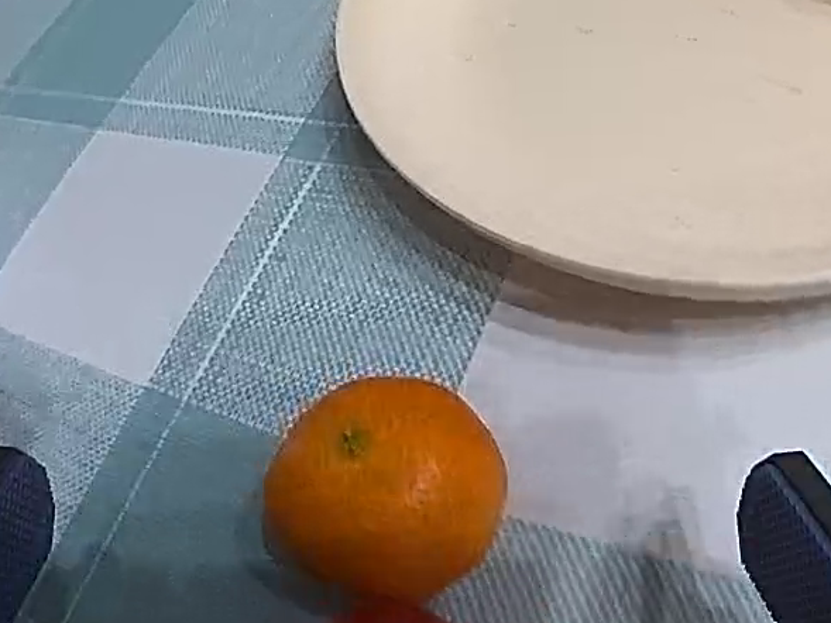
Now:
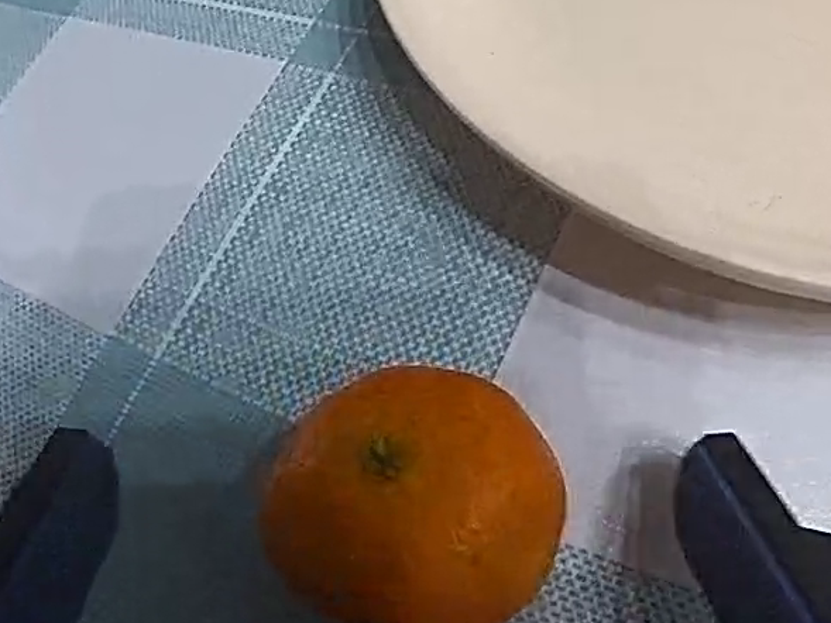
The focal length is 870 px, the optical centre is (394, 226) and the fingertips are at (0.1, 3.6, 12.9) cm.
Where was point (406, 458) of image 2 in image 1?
[367, 444]
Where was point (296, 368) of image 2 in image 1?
[298, 399]
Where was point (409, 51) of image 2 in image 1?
[373, 136]
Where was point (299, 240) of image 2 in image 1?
[297, 298]
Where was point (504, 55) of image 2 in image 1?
[457, 132]
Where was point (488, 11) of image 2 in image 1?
[444, 97]
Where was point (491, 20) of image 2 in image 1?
[446, 103]
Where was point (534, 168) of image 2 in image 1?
[481, 223]
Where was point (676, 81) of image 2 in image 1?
[603, 139]
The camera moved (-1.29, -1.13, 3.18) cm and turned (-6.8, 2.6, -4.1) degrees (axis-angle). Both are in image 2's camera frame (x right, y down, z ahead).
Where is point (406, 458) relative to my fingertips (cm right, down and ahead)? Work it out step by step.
Match in image 1: (367, 444)
Lens distortion: small
Corrected for the turn = (367, 444) rotated by (6.8, -2.6, 4.1) degrees = (317, 334)
Shift in y = 334 - 458 = -124 px
Pixels from centre = 334 - 226 = 108 px
Depth = (focal length * move down - pixels from centre * move ahead) / shift = (870 * (-1.13) - 108 * 3.18) / (-124) = (-983.1 - 343.44) / (-124) = -1326.54 / (-124) = 10.7 cm
Right of the camera = (x - centre x) * depth / focal length = (406 - 394) * 10.7 / 870 = 0.1 cm
Down from the camera = (y - centre y) * depth / focal length = (458 - 226) * 10.7 / 870 = 2.9 cm
Offset = (right, down, depth) - fingertips = (0.1, 2.9, 10.7) - (0.1, 3.6, 12.9) = (0.0, -0.7, -2.2) cm
Would the fingertips close on that exact spot? maybe
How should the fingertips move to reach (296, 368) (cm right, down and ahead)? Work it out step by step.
Match in image 1: (298, 399)
Lens distortion: small
Corrected for the turn = (298, 399) rotated by (6.8, -2.6, 4.1) degrees = (251, 286)
Shift in y = 286 - 368 = -82 px
Pixels from centre = 286 - 226 = 60 px
Depth = (focal length * move down - pixels from centre * move ahead) / shift = (870 * (-1.13) - 60 * 3.18) / (-82) = (-983.1 - 190.8) / (-82) = -1173.9 / (-82) = 14.3 cm
Right of the camera = (x - centre x) * depth / focal length = (296 - 394) * 14.3 / 870 = -1.6 cm
Down from the camera = (y - centre y) * depth / focal length = (368 - 226) * 14.3 / 870 = 2.3 cm
Offset = (right, down, depth) - fingertips = (-1.6, 2.3, 14.3) - (0.1, 3.6, 12.9) = (-1.7, -1.3, 1.4) cm
Would the fingertips close on that exact spot? no
